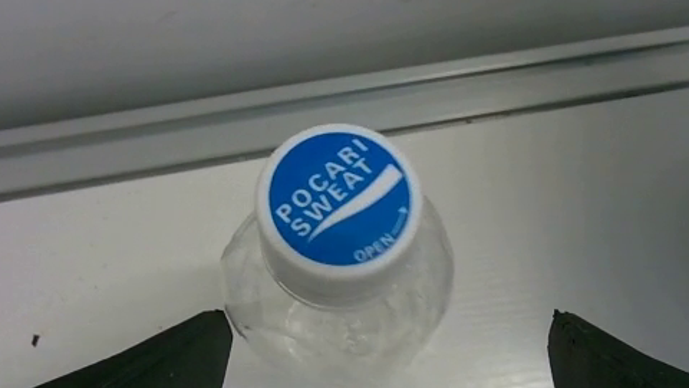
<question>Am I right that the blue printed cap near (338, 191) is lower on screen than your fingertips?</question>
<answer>No.</answer>
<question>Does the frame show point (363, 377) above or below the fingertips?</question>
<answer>In the frame, point (363, 377) is below the fingertips.</answer>
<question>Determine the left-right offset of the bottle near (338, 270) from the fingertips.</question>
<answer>That's 0.5cm left.</answer>
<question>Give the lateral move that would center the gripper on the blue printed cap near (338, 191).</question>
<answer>My estimate is 0.6cm left.</answer>
